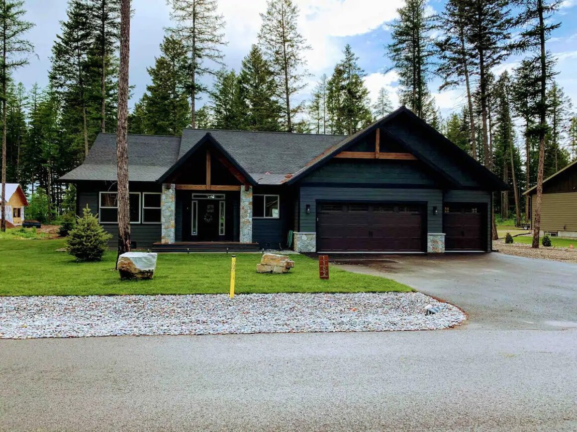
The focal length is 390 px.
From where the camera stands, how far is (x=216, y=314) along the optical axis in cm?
646

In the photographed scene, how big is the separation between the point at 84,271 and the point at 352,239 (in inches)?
414

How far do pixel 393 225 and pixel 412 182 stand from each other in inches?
81.6

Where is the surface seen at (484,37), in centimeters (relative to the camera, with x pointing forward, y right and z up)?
(2194, 1112, 1010)

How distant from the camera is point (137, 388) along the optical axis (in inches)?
142

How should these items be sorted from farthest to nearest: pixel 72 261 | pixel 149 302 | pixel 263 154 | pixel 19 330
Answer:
1. pixel 263 154
2. pixel 72 261
3. pixel 149 302
4. pixel 19 330

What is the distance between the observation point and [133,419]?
3016 millimetres

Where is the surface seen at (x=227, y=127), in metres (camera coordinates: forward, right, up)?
(37.62, -5.97, 8.58)

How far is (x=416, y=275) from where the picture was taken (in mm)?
11055

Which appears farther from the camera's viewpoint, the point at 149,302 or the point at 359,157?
the point at 359,157

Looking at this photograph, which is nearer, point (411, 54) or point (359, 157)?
point (359, 157)

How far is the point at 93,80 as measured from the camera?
30484 millimetres

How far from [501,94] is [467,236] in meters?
13.0

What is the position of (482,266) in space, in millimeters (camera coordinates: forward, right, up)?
(13180, 6611, -1718)

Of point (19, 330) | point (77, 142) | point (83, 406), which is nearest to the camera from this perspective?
point (83, 406)

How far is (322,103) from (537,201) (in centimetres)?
2583

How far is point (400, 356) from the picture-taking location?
4.55 meters

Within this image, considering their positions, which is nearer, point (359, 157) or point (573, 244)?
point (359, 157)

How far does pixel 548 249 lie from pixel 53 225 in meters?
39.3

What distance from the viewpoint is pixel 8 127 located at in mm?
42812

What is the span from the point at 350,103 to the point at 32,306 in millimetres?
31359

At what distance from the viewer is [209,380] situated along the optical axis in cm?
379

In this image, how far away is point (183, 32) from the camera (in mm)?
26734
